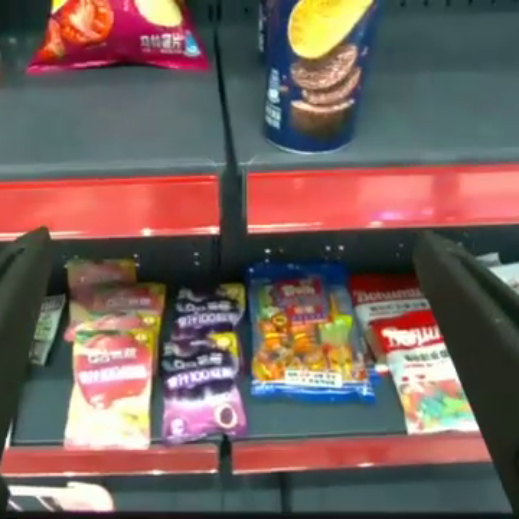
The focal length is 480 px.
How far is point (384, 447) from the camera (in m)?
0.609
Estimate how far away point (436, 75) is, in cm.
41.2
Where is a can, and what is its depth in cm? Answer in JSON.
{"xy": [319, 29], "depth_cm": 27.0}
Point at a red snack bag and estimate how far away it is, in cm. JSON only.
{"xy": [101, 30], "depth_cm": 41.5}
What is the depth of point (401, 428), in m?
0.605
